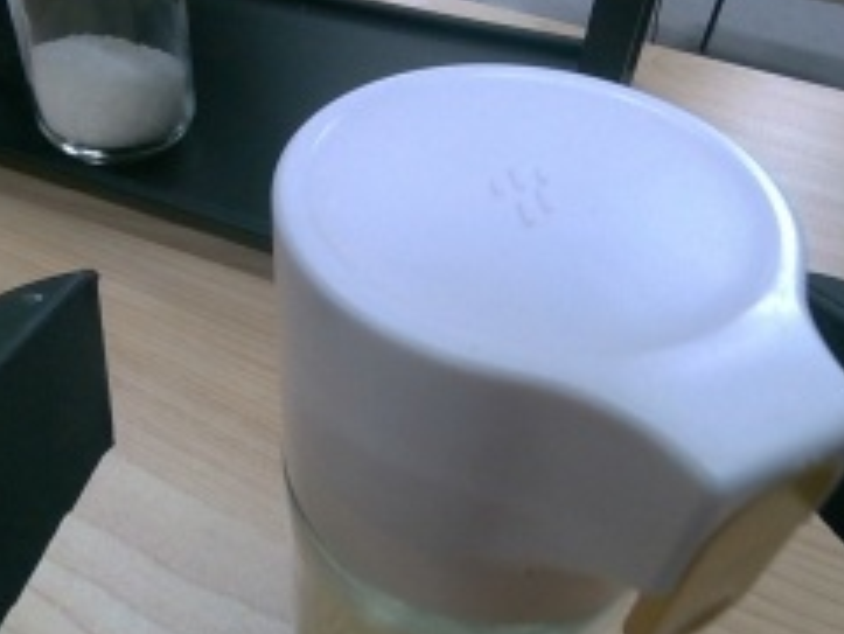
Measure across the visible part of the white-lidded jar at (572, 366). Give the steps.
Physical size ≈ 5.6 cm
Endpoints: (284, 382), (826, 353)
Size in pixels = √((826 - 284)² + (382 - 353)²) = 543 px
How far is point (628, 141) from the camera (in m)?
0.095
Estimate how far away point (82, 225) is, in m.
0.279
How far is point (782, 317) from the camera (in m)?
0.072
